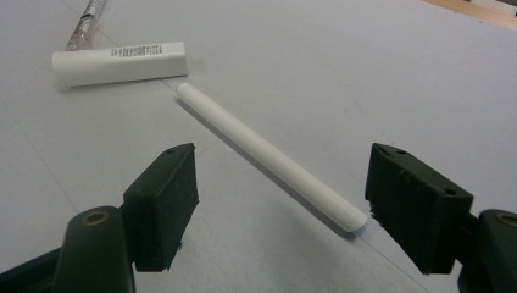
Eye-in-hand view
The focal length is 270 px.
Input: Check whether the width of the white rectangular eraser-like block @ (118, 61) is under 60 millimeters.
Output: yes
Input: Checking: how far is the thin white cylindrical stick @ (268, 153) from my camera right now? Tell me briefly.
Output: 154 millimeters or so.
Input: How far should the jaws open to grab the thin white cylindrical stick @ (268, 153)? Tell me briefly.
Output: Close to 11 millimeters.
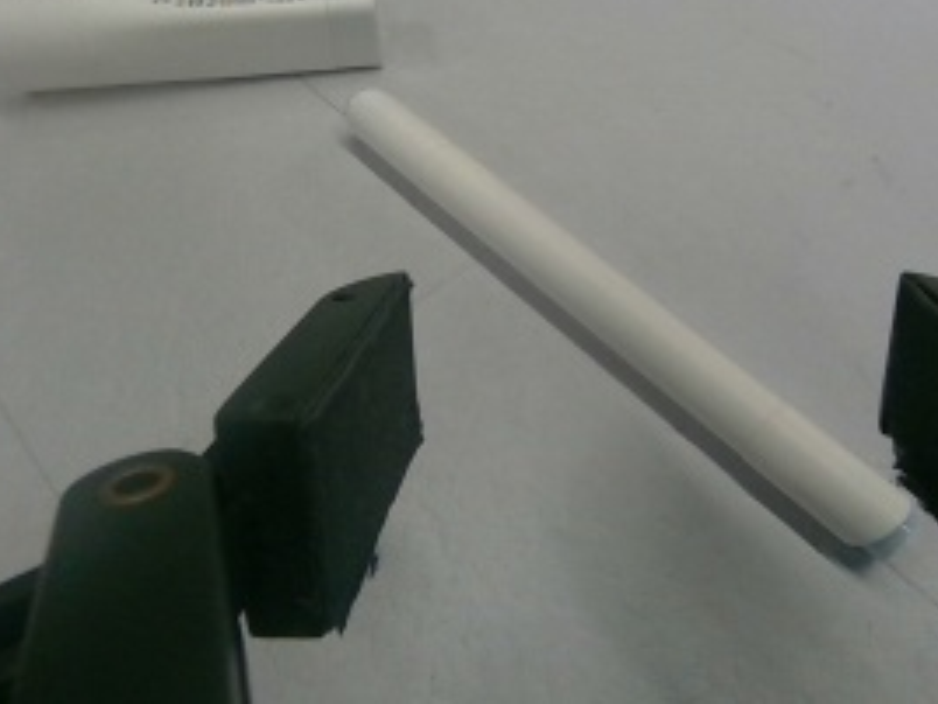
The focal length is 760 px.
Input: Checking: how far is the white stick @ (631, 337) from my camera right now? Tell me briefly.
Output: 147 millimeters or so.
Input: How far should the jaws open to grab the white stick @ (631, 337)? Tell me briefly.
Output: Close to 12 millimeters.
